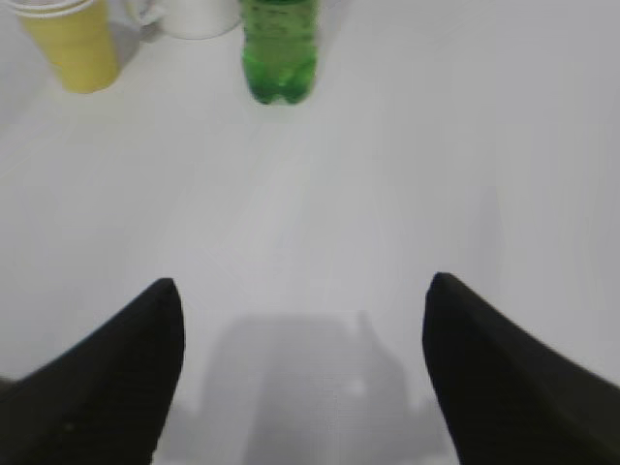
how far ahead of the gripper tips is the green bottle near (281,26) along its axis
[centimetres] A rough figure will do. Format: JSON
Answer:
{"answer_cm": 20}
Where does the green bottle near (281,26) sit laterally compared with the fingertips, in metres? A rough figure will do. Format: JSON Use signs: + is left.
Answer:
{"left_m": 0.01}
